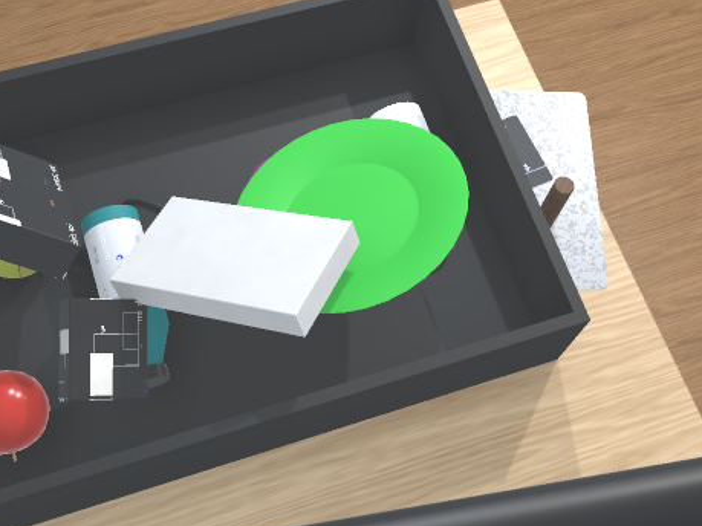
What's the camera's distance to the cylinder at (x=557, y=199)?
109.9 centimetres
what depth is pixel (x=228, y=0) at
199.7 centimetres
What's the depth to the box at (x=237, y=263)?
96.7 centimetres
